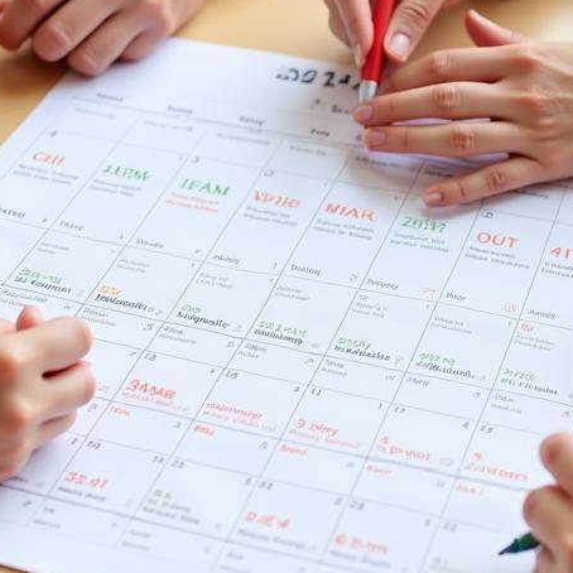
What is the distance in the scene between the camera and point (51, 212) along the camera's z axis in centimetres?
80

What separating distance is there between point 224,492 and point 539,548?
0.47ft

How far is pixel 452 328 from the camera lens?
0.72 m

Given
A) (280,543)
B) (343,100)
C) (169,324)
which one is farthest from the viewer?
(343,100)

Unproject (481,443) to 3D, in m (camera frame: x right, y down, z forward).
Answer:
(0.09, 0.07, 0.65)

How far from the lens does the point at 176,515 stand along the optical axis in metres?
0.62

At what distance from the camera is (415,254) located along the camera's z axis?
77 centimetres

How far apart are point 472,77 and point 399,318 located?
0.71ft

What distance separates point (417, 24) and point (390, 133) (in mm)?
115

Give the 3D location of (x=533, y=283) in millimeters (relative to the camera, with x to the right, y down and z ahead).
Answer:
(136, -2, 749)

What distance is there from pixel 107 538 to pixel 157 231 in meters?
0.23

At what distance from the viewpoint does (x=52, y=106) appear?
0.90 m

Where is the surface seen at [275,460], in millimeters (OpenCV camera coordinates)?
(-5, 82, 645)

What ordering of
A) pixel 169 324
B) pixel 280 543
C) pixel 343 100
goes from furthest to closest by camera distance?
pixel 343 100 → pixel 169 324 → pixel 280 543

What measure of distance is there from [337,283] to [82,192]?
0.58 feet

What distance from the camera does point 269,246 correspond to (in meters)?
0.77

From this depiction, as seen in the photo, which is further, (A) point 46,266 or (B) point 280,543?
(A) point 46,266

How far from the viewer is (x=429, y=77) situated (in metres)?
0.87

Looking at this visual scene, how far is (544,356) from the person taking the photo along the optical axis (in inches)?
27.7

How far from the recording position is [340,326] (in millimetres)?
720

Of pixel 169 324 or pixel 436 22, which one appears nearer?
pixel 169 324

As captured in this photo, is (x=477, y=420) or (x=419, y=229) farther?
(x=419, y=229)

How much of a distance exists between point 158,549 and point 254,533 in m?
0.04
